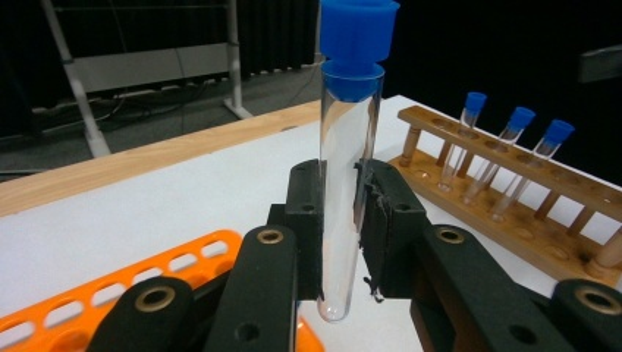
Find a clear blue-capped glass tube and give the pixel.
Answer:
[351, 145]

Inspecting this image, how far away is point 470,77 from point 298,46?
1773 mm

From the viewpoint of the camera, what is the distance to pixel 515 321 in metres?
0.048

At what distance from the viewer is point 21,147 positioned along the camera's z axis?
1.460 metres

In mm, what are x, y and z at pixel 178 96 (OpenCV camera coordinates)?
(-846, -514, 2020)

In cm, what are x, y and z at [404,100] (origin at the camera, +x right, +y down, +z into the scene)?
(17.9, -14.7, 61.4)

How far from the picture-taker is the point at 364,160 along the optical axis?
0.238ft

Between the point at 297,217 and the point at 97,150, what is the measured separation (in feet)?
5.442

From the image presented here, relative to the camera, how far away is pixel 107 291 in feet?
0.709

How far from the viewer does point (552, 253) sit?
11.69 inches

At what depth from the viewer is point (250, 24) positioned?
215.5 centimetres

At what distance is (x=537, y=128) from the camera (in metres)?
0.869

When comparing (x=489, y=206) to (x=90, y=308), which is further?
(x=489, y=206)

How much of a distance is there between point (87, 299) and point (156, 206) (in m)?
0.147

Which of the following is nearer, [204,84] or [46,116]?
[46,116]

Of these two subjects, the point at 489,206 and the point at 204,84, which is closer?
the point at 489,206

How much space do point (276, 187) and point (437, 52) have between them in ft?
3.142

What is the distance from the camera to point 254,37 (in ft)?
7.306
